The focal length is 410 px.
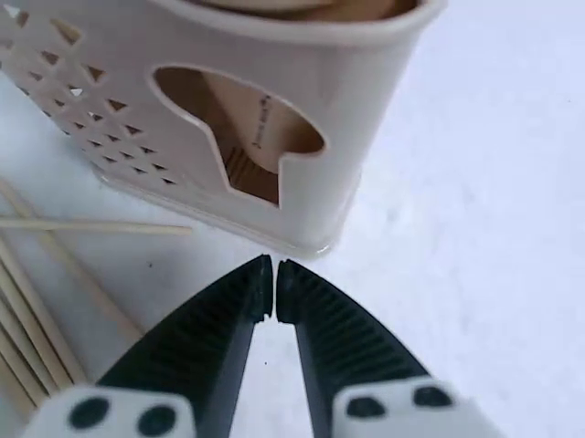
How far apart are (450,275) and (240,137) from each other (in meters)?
0.137

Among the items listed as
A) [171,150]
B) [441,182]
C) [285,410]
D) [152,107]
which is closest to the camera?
[152,107]

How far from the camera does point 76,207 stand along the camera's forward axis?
8.90 inches

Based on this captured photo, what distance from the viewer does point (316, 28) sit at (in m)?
0.071

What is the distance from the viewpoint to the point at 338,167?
0.123 m

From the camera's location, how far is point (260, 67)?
8.7cm

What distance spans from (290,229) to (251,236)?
3.6cm

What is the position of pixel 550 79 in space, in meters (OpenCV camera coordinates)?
(0.163, -0.082, 0.257)

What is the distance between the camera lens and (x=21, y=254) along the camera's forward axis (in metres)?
0.217

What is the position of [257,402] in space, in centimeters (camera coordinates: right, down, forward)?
(-1.4, 8.8, 19.3)

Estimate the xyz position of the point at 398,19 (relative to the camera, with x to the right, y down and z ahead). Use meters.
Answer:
(0.018, -0.032, 0.069)

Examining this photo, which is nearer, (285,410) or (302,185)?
(302,185)

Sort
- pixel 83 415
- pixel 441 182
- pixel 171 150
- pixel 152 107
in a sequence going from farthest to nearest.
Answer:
pixel 441 182 > pixel 171 150 > pixel 152 107 > pixel 83 415

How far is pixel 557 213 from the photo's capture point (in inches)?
8.91

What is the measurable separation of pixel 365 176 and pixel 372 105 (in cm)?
14.0

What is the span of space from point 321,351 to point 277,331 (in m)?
0.113

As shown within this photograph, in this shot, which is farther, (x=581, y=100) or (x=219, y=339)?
(x=581, y=100)

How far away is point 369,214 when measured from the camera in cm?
22.5

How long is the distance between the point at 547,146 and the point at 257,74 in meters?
0.218

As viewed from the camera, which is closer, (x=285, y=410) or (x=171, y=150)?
(x=171, y=150)

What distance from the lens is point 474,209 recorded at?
227 millimetres

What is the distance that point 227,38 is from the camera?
83 mm

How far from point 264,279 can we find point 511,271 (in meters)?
0.150
